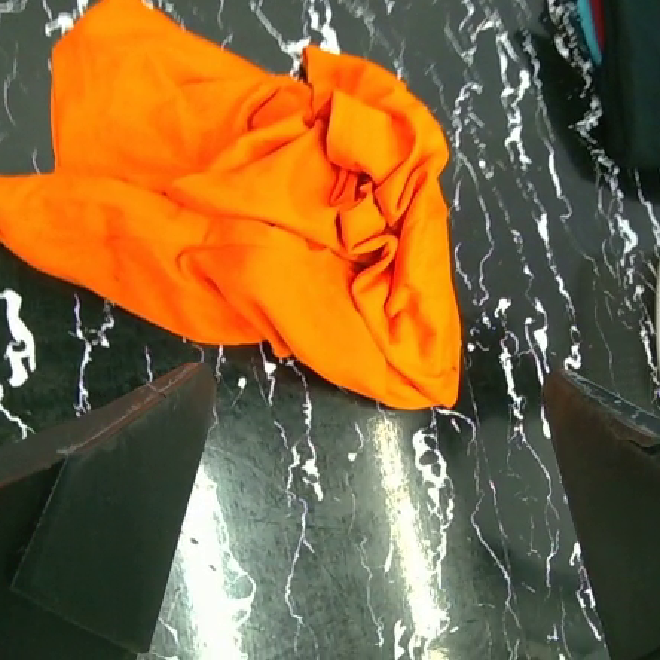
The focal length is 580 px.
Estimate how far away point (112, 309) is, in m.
0.34
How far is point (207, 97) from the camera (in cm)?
38.5
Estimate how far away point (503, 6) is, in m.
0.60
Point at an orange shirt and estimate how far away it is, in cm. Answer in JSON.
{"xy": [378, 393], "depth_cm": 38.9}
